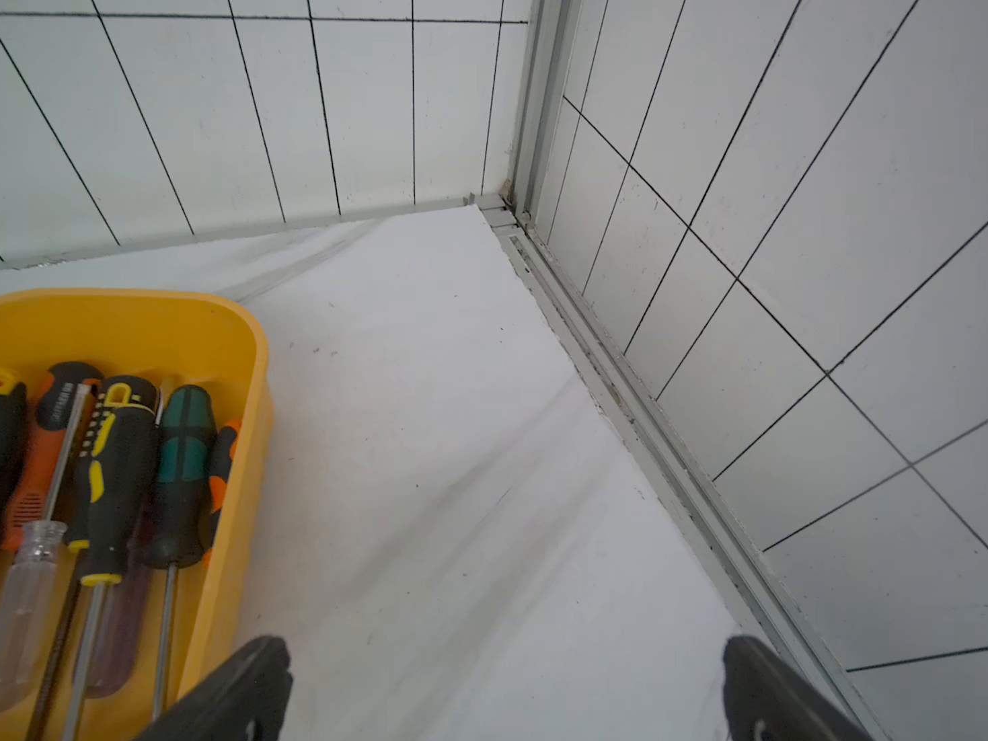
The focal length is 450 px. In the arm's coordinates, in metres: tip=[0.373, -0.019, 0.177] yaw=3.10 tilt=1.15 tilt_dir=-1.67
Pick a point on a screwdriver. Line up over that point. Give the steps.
Screwdriver: pixel (175, 547)
Where the gripper would land: (462, 735)
Error right in the picture ≈ -0.148 m
Error up in the picture ≈ 0.066 m
Picture right, in the arm's axes = (cos(yaw), sin(yaw)) = (cos(3.10), sin(3.10)) = (-0.999, 0.042)
Picture up, in the arm's axes = (-sin(yaw), cos(yaw)) = (-0.042, -0.999)
Move = error right × picture right + error up × picture up = -0.148 × (-0.999, 0.042) + 0.066 × (-0.042, -0.999) = (0.145, -0.072) m
Goal = tip + move = (0.373, -0.019) + (0.145, -0.072) = (0.518, -0.091) m
Length of the move = √(0.145² + (-0.072)²) = 0.162 m
Lined up to begin with (within 0.02 m)? 0.162 ≥ 0.02, so no
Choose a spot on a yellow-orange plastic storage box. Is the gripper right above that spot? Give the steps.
Yellow-orange plastic storage box: pixel (153, 334)
Where the gripper would land: (462, 735)
Error right in the picture ≈ -0.203 m
Error up in the picture ≈ 0.179 m
Picture right, in the arm's axes = (cos(yaw), sin(yaw)) = (cos(3.10), sin(3.10)) = (-0.999, 0.042)
Picture up, in the arm's axes = (-sin(yaw), cos(yaw)) = (-0.042, -0.999)
Move = error right × picture right + error up × picture up = -0.203 × (-0.999, 0.042) + 0.179 × (-0.042, -0.999) = (0.195, -0.187) m
Goal = tip + move = (0.373, -0.019) + (0.195, -0.187) = (0.568, -0.206) m
Length of the move = √(0.195² + (-0.187)²) = 0.270 m
Lined up (within 0.02 m)? 0.270 ≥ 0.02, so no
